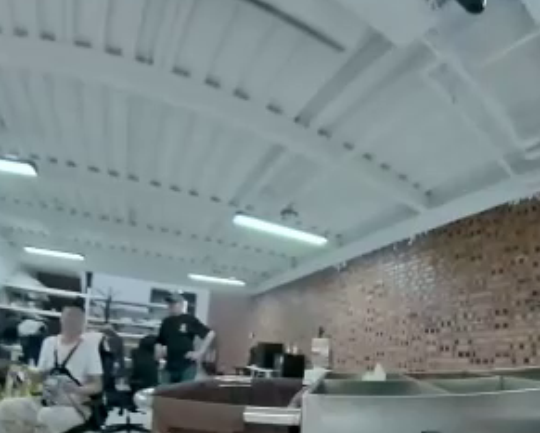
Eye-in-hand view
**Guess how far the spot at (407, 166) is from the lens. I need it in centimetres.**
Roughly 263.4 cm from the viewpoint.

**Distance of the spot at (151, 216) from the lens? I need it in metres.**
Estimated at 4.197 m.

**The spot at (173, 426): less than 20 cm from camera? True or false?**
false

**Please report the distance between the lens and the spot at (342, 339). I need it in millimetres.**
Estimated at 3584 mm.

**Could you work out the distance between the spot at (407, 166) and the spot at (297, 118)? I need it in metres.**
1.182 m

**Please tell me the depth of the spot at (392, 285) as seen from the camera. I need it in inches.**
The camera is 120.0 in from the spot at (392, 285).

